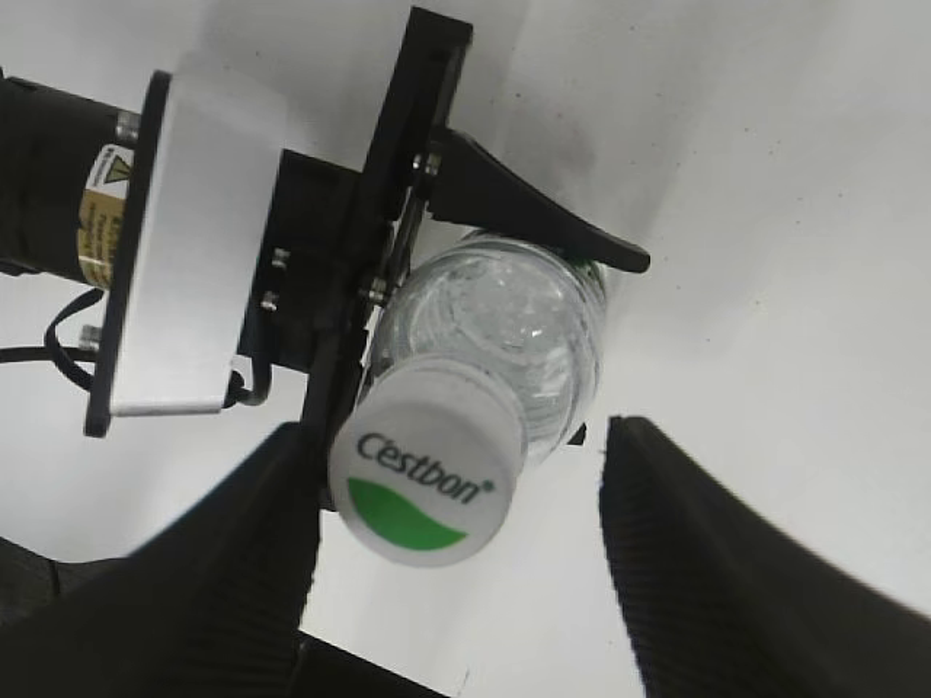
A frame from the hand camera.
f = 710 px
Operator: Is the bottle narrow enough for the jaws at an opening of 90 mm?
Robot: Yes
Operator: Camera directions only: what left/right, up/down and forward/back move takes the bottle @ (457, 396) to the white cap @ (428, 454)? A rough figure will do.
Robot: 4 mm left / 9 mm down / 3 mm back
Operator: Would the gripper, opening to 17 mm, be too small for the white cap @ (428, 454)?
Robot: Yes
